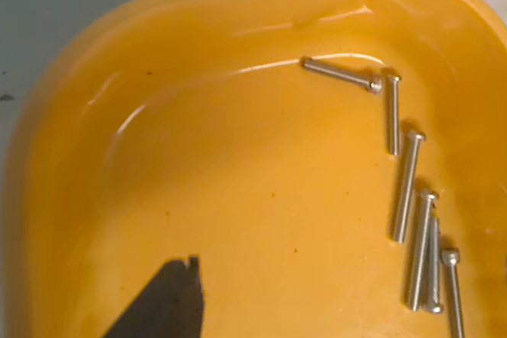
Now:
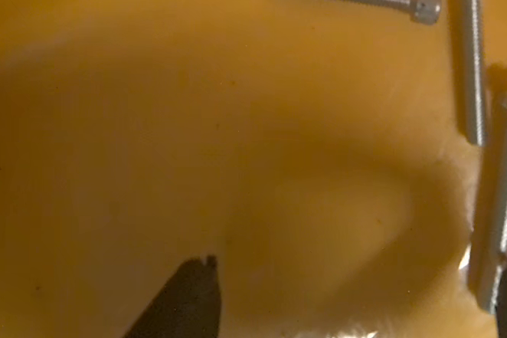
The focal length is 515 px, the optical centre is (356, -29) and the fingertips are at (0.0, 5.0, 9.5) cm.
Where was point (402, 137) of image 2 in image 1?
[361, 149]
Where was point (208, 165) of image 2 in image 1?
[268, 152]
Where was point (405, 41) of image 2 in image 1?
[364, 101]
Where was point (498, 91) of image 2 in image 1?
[405, 130]
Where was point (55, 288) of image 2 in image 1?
[177, 212]
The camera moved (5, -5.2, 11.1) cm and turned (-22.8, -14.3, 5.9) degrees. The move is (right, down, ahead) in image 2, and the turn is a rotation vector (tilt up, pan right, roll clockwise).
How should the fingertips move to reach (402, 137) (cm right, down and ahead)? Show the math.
In image 1: (361, 149)
Lens distortion: small
With the camera's turn undone = (361, 149) rotated by (22.8, 14.3, -5.9) degrees = (498, -69)
Shift in y = -69 - 137 = -206 px
Pixels from centre = -69 - (-29) = -40 px
Depth = (focal length · move down - pixels from centre · move ahead) / shift = (515 · (-5.2) - (-40) · 11.1) / (-206) = (-2678 - (-444)) / (-206) = -2234 / (-206) = 10.8 cm
Right of the camera ≈ 1.0 cm
Down from the camera ≈ 3.3 cm
From the fingertips = (right, down, depth) - fingertips = (1.0, 3.3, 10.8) - (0.0, 5.0, 9.5) = (1.0, -1.7, 1.3) cm
Between the fingers? no
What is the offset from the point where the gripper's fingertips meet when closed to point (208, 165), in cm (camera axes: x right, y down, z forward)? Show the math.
In image 1: (268, 152)
Lens distortion: small
With the camera's turn undone = (268, 152) rotated by (22.8, 14.3, -5.9) degrees = (408, -60)
Shift in y = -60 - 165 = -225 px
Pixels from centre = -60 - (-29) = -31 px
Depth = (focal length · move down - pixels from centre · move ahead) / shift = (515 · (-5.2) - (-31) · 11.1) / (-225) = (-2678 - (-344.1)) / (-225) = -2333.9 / (-225) = 10.4 cm
Right of the camera ≈ -3.0 cm
Down from the camera ≈ 3.6 cm
From the fingertips = (right, down, depth) - fingertips = (-3.0, 3.6, 10.4) - (0.0, 5.0, 9.5) = (-3.0, -1.4, 0.9) cm
Between the fingers? maybe
